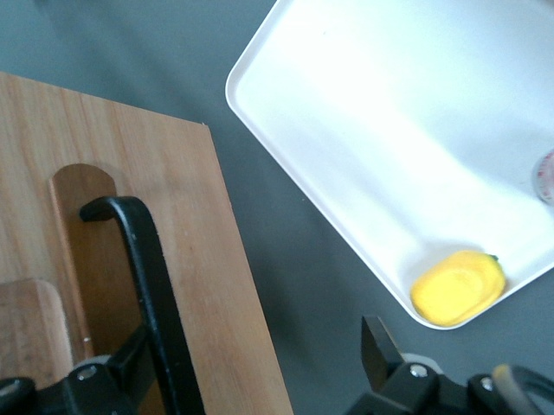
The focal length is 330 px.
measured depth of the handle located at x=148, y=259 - 12.6 centimetres
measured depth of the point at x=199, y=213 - 23.1 centimetres
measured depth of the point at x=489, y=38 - 28.5 centimetres
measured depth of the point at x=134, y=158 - 20.3 centimetres
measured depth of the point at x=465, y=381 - 31.8 centimetres
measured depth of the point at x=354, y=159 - 35.4 centimetres
